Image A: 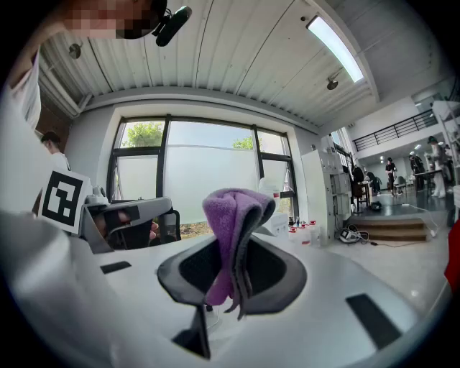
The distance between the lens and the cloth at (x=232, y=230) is 0.1 m.
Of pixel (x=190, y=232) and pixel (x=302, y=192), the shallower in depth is pixel (x=190, y=232).
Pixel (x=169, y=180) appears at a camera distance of 1.6 m.
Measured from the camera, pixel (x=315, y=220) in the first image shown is 1.7 m away.
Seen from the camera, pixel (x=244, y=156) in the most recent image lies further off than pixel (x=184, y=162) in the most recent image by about 0.4 m.
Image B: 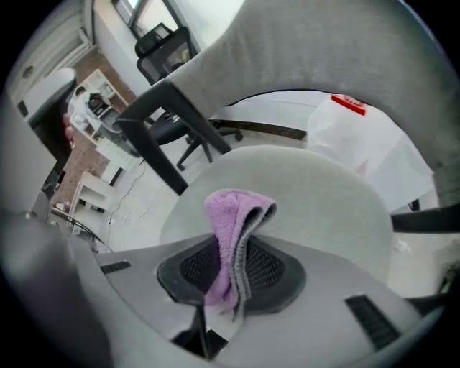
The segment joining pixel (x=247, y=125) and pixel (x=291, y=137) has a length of 0.4 m.
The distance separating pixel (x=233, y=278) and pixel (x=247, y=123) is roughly 1.1 m.
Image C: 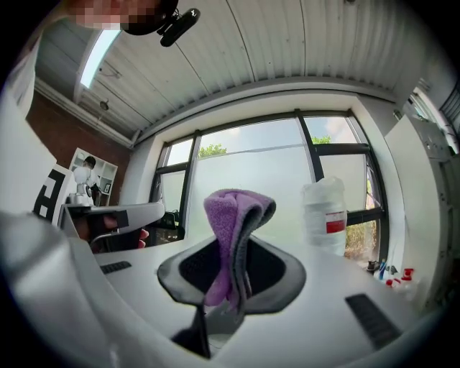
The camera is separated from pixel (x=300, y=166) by 1.1 m.
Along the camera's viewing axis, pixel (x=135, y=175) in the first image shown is 1.4 m out.
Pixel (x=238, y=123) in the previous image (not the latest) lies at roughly 1.0 m from the camera.
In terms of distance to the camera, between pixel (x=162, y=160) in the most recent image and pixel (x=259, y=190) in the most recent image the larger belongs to pixel (x=162, y=160) in the most recent image.
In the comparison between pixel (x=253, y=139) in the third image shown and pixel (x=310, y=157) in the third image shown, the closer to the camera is pixel (x=310, y=157) in the third image shown.
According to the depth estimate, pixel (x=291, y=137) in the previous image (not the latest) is 0.8 m from the camera.
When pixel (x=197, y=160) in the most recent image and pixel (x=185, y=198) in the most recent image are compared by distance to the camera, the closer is pixel (x=185, y=198) in the most recent image.
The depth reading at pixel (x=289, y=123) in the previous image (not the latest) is 0.7 m.
